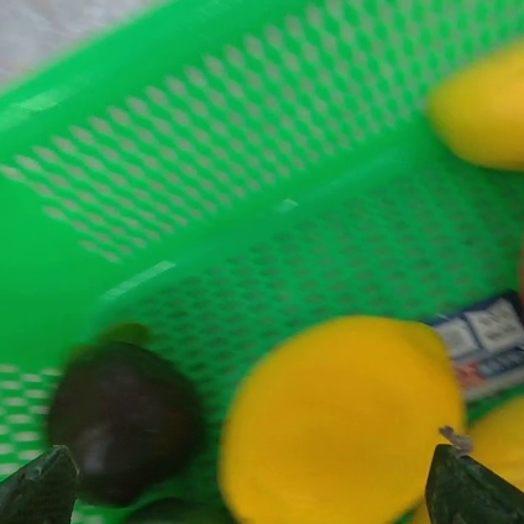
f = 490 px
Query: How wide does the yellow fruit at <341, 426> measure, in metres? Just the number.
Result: 0.083
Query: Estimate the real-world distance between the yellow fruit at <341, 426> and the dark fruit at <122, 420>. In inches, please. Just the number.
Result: 2.8
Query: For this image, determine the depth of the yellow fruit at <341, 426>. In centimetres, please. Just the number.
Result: 14.2
